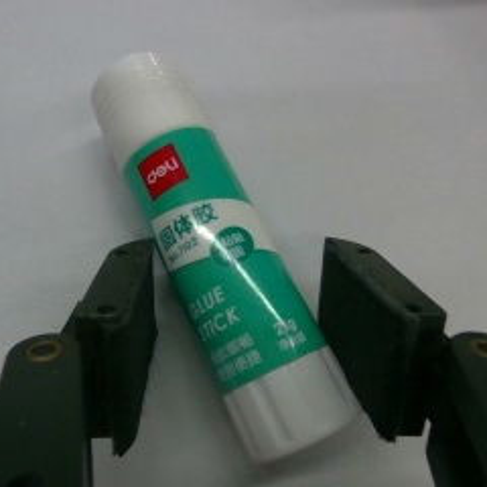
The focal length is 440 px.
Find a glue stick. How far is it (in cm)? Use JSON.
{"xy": [291, 402], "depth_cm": 8.2}
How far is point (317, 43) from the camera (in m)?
0.152
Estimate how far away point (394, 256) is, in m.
0.121
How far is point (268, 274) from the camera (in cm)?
9.2
